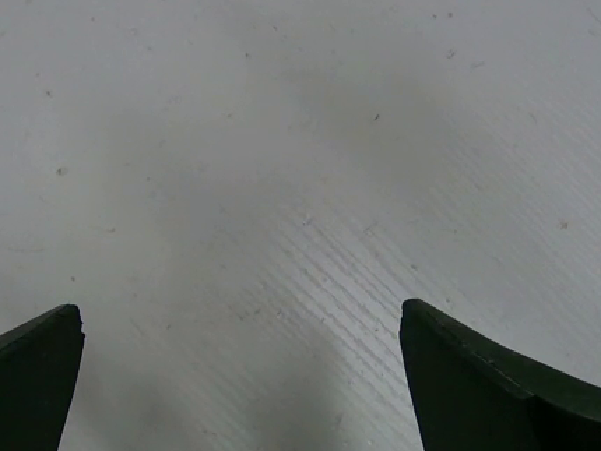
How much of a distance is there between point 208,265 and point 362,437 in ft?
0.281

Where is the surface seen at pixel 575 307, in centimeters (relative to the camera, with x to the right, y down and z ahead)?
(10.6, 3.2, 22.0)

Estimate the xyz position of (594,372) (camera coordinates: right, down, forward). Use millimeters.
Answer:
(111, 56, 215)

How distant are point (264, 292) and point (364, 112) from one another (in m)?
0.085

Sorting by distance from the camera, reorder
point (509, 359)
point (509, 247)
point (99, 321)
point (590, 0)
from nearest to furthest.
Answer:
point (509, 359)
point (99, 321)
point (509, 247)
point (590, 0)

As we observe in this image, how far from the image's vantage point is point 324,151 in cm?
22.6

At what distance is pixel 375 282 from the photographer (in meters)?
0.216

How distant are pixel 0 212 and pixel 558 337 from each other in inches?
8.74

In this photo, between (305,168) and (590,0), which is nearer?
(305,168)

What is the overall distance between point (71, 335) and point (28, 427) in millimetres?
30

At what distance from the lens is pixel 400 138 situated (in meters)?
0.230

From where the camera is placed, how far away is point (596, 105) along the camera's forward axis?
241 mm

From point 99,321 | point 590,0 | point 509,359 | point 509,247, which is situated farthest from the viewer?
point 590,0

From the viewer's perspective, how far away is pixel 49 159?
215 millimetres

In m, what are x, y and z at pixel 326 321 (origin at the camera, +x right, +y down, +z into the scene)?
(0.010, 0.037, 0.210)

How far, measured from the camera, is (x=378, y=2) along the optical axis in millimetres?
244

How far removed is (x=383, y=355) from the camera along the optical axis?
20.9 centimetres

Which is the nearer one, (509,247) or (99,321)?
(99,321)

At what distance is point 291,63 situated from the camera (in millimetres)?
234

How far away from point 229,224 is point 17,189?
0.281 ft

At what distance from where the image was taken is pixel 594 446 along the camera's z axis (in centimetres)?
6.3

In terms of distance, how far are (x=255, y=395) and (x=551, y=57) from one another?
0.615 ft
